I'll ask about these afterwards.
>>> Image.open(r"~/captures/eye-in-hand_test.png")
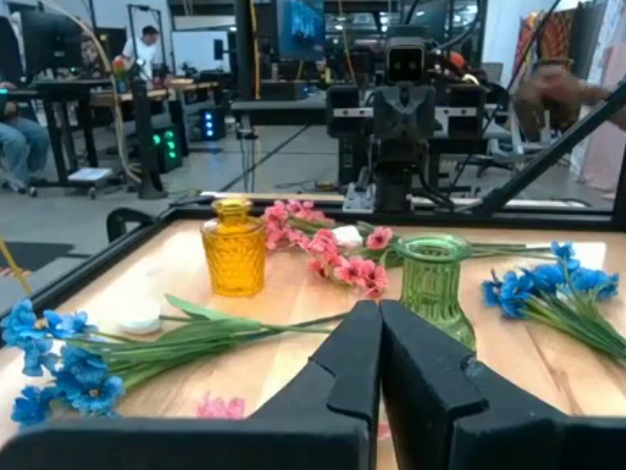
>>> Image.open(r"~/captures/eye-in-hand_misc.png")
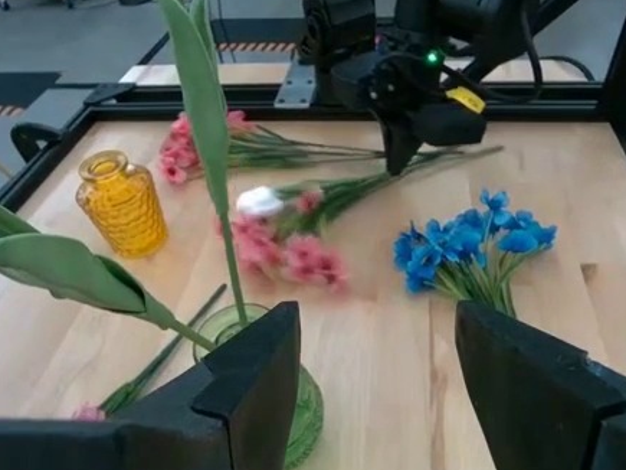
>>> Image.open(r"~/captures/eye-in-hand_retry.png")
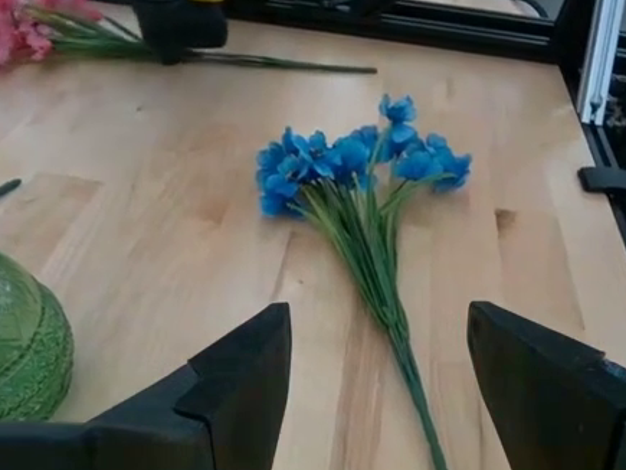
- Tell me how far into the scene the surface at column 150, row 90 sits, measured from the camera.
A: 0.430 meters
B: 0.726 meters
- A
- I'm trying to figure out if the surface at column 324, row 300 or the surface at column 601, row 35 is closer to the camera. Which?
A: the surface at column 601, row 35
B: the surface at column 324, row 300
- B
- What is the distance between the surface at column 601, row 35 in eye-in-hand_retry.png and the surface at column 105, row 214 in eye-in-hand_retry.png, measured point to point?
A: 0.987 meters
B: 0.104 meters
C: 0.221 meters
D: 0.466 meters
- D
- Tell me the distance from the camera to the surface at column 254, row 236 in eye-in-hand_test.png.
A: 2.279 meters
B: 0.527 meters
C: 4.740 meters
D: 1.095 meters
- B
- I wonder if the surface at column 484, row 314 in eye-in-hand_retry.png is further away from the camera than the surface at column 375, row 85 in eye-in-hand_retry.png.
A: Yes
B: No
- B
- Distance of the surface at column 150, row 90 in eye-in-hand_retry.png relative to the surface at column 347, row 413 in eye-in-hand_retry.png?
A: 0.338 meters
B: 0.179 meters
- A
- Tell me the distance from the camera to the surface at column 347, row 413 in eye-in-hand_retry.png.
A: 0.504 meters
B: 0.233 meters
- B
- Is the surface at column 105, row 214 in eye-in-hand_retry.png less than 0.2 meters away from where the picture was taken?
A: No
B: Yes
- A
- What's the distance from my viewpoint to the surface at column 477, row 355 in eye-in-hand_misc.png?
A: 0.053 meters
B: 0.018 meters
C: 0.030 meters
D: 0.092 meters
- D
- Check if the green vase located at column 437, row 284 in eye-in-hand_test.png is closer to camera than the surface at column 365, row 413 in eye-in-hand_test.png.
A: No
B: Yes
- A
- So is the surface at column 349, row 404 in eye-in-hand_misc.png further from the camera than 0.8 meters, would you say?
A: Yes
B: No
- B
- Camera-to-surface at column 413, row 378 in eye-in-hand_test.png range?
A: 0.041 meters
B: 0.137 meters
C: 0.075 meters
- C
